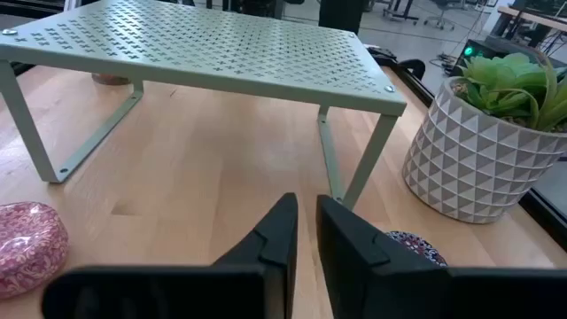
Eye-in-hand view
Depth-wise, the spot at (x=519, y=182) exceeds the spot at (x=56, y=244) by 8 cm.
The distance between the lens and the spot at (x=497, y=18) is 280 cm.
The z-distance from the camera to the spot at (x=279, y=116) is 46 cm.
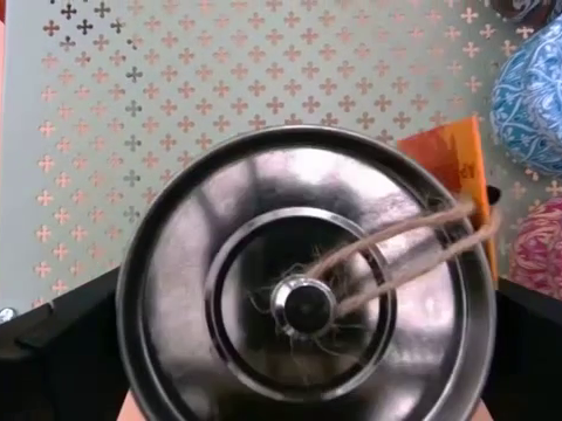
The distance between the lens and the spot at (x=11, y=64) is 17 cm.
The z-distance from the camera to the spot at (x=111, y=312) is 8 cm.
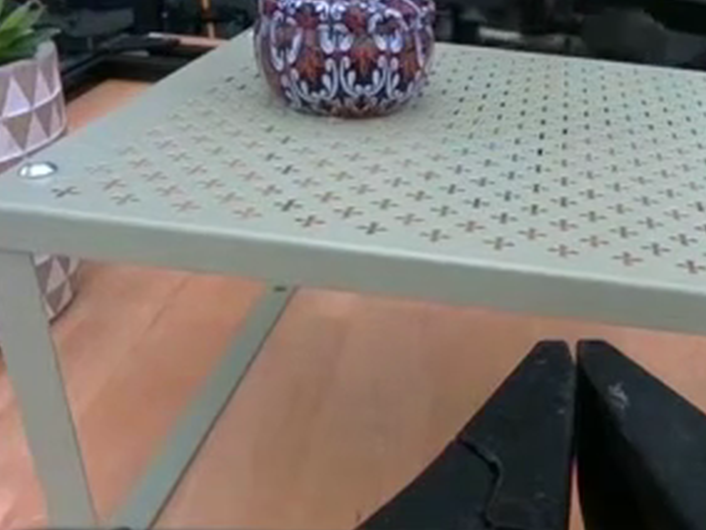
The distance between the lens and the spot at (x=95, y=138) is 24 cm.
The z-distance from the camera to the spot at (x=252, y=145) is 24 cm.
